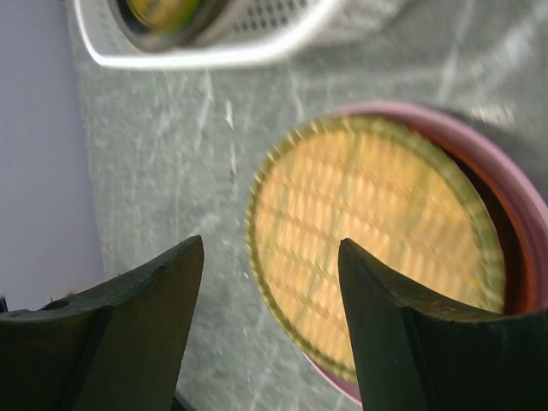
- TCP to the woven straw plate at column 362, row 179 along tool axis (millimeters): 63
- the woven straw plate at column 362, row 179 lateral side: right
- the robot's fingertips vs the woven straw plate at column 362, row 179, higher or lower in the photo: lower
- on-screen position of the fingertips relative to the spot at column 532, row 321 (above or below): above
